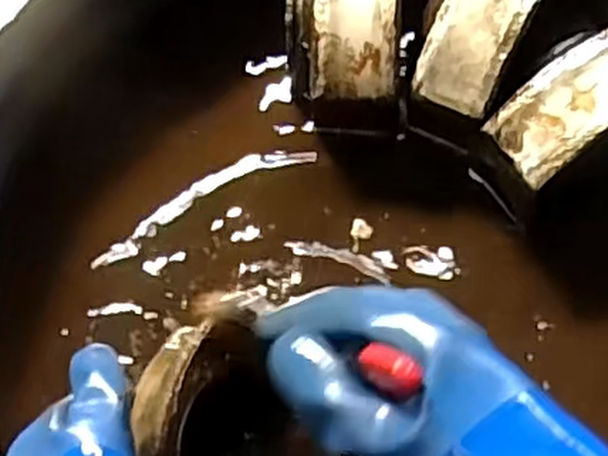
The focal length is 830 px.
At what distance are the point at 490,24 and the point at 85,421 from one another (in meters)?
0.368

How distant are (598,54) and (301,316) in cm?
28.9

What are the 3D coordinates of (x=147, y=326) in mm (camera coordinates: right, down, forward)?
(-107, 68, 578)

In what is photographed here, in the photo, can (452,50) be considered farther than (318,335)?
Yes

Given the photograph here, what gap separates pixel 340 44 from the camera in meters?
0.586

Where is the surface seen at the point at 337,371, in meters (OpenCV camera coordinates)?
(0.015, 0.066, 0.375)

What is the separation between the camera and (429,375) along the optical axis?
347 mm

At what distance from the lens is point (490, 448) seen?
1.094 ft

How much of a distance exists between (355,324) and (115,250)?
0.889 ft

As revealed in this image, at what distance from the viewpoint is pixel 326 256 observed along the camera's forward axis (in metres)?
0.588

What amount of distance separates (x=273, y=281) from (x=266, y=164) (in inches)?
3.67

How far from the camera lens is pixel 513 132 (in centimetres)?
55.1

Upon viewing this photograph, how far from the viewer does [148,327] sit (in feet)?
1.894

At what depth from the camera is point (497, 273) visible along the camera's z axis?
576mm

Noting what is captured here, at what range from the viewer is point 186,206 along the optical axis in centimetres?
61.5

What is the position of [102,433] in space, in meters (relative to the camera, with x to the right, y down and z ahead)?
(-0.097, 0.101, 0.406)

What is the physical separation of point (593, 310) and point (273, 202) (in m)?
0.239

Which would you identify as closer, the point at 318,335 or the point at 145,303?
the point at 318,335

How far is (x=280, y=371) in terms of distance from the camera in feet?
1.283

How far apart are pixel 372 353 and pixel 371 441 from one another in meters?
0.038
